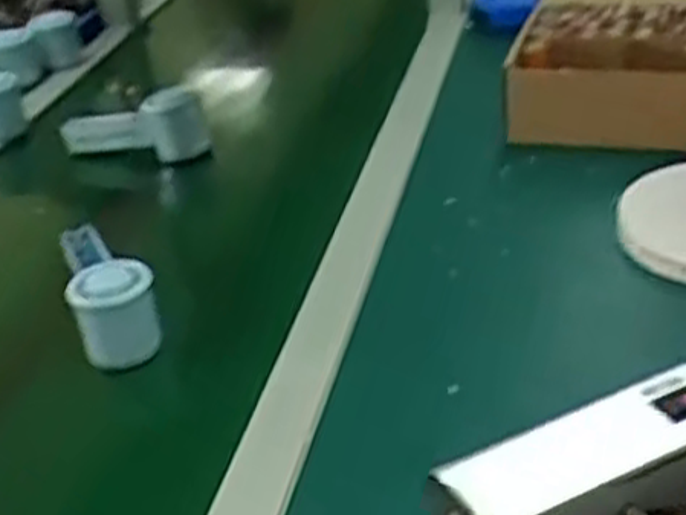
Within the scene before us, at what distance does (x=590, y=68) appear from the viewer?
93.1 cm

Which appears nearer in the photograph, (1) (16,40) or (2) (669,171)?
(2) (669,171)

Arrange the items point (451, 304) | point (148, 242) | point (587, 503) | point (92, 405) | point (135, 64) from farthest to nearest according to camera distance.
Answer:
point (135, 64) > point (148, 242) > point (92, 405) > point (451, 304) > point (587, 503)

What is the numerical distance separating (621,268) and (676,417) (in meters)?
0.42

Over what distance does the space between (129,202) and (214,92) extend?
814mm

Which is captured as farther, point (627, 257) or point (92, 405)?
point (92, 405)

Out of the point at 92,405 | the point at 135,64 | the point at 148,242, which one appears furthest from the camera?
the point at 135,64

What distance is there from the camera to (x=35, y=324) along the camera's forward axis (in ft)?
3.39

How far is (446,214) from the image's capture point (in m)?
0.87

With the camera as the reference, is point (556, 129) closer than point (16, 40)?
Yes

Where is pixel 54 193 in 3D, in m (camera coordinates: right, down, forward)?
(-0.317, -0.071, 1.149)

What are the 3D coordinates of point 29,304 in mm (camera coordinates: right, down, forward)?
(-307, 46, 1024)

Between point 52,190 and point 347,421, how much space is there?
0.41 meters

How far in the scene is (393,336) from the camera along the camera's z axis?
0.95 metres

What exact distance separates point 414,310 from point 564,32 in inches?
13.01

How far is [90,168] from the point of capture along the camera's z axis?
1110 mm

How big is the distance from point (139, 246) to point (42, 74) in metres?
0.28

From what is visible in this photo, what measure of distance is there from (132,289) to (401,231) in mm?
236

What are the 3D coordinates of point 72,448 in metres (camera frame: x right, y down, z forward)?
(-0.282, 0.199, 1.091)

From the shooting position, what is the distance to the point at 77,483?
3.629 feet

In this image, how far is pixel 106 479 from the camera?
110.3cm

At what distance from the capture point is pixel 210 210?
116.7 centimetres

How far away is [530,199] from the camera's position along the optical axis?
993 millimetres
